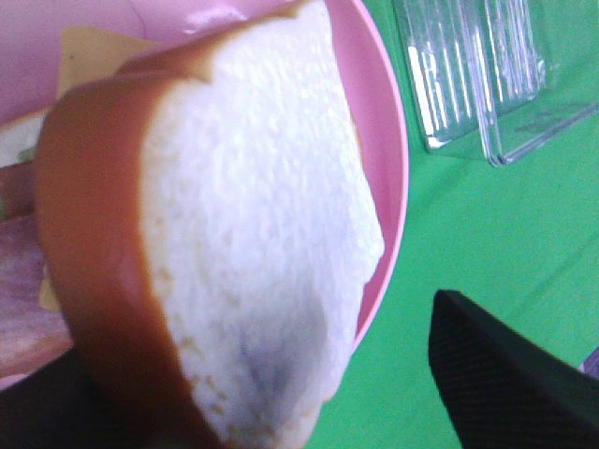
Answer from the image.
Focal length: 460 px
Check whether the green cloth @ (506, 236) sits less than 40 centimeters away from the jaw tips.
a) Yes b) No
a
